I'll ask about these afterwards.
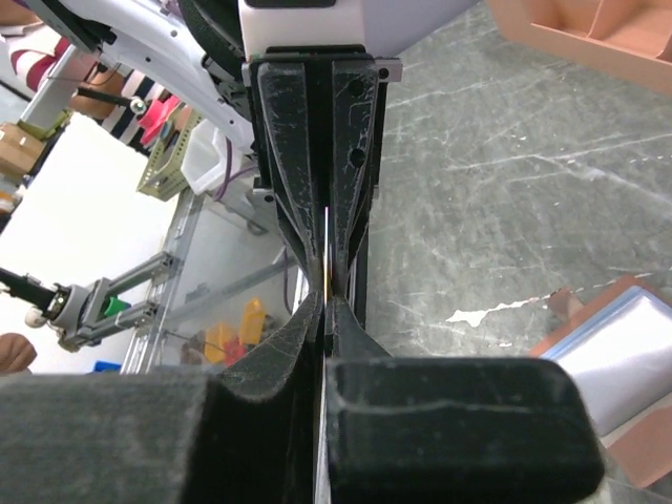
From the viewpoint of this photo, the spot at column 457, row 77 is 58.2 centimeters away.
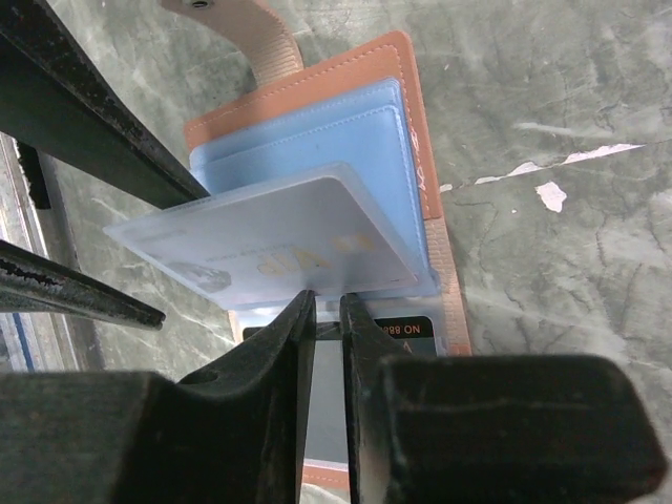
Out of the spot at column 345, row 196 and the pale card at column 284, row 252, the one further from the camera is the pale card at column 284, row 252.
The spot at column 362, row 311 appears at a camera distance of 12.3 centimeters.
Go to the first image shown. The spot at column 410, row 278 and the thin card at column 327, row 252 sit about 27.8 centimeters from each other.
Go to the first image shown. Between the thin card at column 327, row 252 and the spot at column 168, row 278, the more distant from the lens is the spot at column 168, row 278.
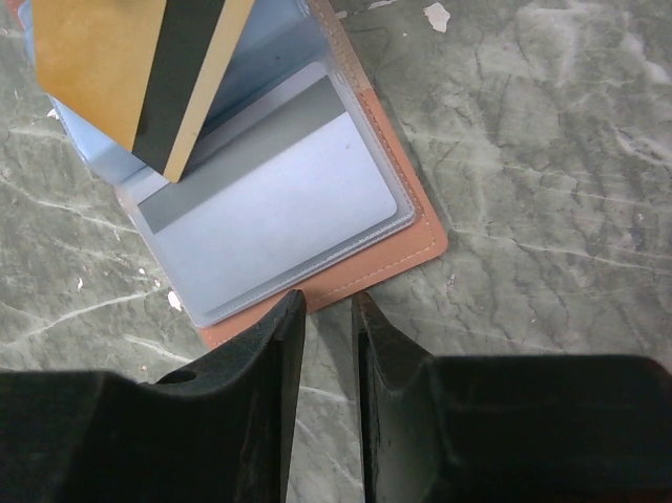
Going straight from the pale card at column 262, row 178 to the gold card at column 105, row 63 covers 5.5 centimeters.
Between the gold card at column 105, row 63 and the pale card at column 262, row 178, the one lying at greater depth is the pale card.
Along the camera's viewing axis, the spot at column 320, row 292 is 15.0 centimeters out.
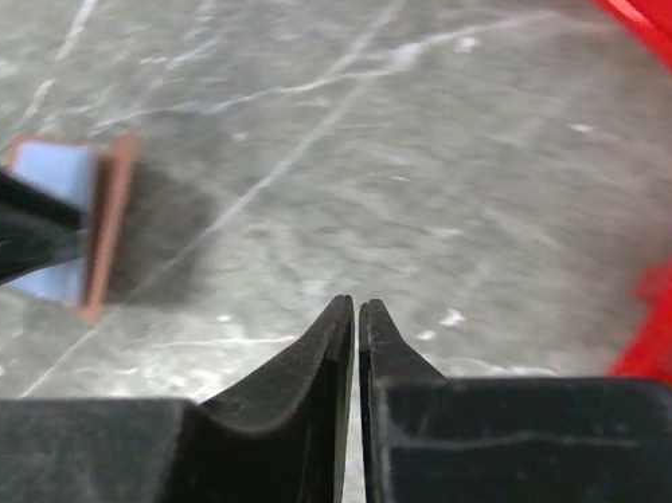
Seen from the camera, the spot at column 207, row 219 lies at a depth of 32.2 centimeters.
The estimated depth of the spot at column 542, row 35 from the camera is 26.5 centimeters.
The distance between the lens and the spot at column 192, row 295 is 31.9 centimeters.
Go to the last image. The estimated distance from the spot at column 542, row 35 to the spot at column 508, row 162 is 7.0 centimeters.
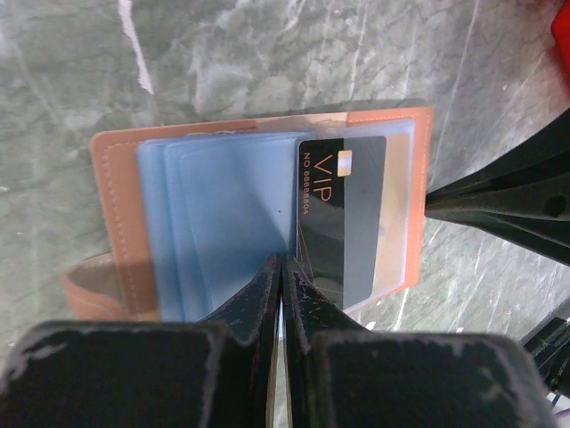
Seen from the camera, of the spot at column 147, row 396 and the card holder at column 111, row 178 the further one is the card holder at column 111, row 178.
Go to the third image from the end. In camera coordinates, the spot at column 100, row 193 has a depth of 16.6 centimeters.
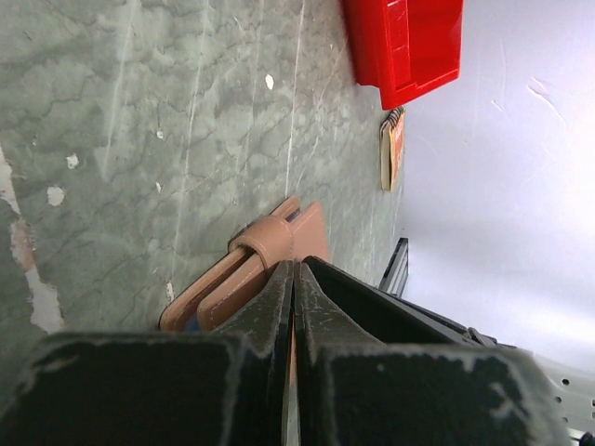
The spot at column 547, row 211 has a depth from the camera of 59.3 centimeters.
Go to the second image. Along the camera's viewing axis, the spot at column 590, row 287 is 11.6 centimeters out.
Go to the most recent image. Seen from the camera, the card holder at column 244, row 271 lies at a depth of 13.3 centimeters.
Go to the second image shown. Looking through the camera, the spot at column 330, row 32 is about 14.2 centimeters away.
